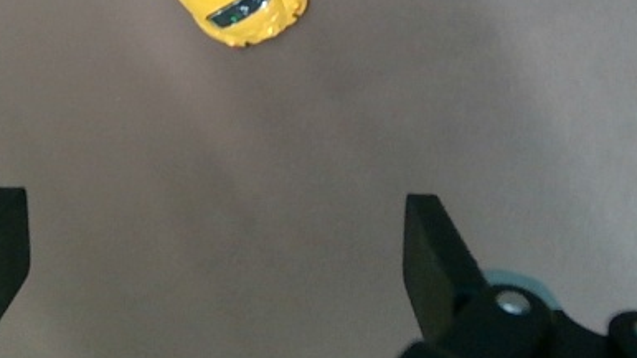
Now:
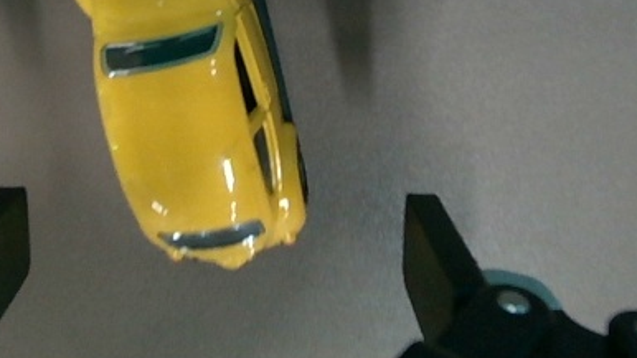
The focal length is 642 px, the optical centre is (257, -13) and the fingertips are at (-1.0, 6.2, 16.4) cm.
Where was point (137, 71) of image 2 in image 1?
out of view
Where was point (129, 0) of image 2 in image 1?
out of view
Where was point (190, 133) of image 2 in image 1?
out of view
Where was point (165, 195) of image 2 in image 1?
out of view
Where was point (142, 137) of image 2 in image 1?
out of view
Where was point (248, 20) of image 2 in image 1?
out of view
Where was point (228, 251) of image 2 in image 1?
[257, 19]
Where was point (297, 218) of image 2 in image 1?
out of view
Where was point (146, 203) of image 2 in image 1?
out of view
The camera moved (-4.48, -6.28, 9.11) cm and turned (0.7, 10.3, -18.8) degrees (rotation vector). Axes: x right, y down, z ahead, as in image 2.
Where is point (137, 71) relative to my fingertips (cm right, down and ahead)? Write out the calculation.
Match in image 1: out of view, so can't triangulate
Estimated depth ~ 15.5 cm
Right of the camera = (x - centre x) * depth / focal length = (137 - 257) * 15.5 / 642 = -2.9 cm
Down from the camera = (y - centre y) * depth / focal length = (71 - (-13)) * 15.5 / 642 = 2.0 cm
From the fingertips = (right, down, depth) - fingertips = (-2.9, 2.0, 15.5) - (-1.0, 6.2, 16.4) = (-1.9, -4.2, -0.9) cm
Between the fingers? no
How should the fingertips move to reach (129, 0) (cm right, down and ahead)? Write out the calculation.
Match in image 1: out of view, so can't triangulate
Estimated depth ~ 15.8 cm
Right of the camera = (x - centre x) * depth / focal length = (129 - 257) * 15.8 / 642 = -3.2 cm
Down from the camera = (y - centre y) * depth / focal length = (0 - (-13)) * 15.8 / 642 = 0.3 cm
From the fingertips = (right, down, depth) - fingertips = (-3.2, 0.3, 15.8) - (-1.0, 6.2, 16.4) = (-2.2, -5.9, -0.6) cm
Between the fingers? no
